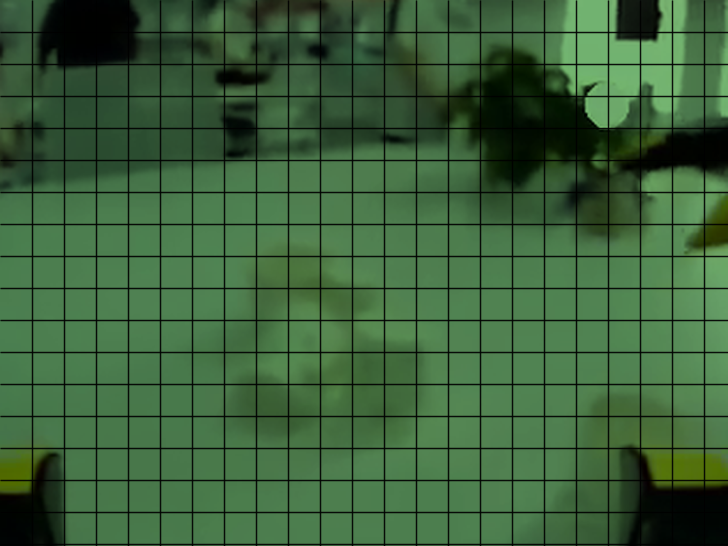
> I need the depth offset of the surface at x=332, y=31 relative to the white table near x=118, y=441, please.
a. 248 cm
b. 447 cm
b. 447 cm
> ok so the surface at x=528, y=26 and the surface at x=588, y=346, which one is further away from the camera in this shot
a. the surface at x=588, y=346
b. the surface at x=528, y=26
b. the surface at x=528, y=26
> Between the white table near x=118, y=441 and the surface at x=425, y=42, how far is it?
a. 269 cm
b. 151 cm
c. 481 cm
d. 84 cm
b. 151 cm
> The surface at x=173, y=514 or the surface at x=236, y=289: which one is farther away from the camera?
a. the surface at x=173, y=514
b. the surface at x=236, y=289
b. the surface at x=236, y=289
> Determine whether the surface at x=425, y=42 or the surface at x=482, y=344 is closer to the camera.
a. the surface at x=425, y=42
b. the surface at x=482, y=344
b. the surface at x=482, y=344
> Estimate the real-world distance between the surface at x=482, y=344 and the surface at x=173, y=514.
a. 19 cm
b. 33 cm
b. 33 cm
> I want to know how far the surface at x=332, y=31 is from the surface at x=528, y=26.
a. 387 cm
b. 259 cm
b. 259 cm
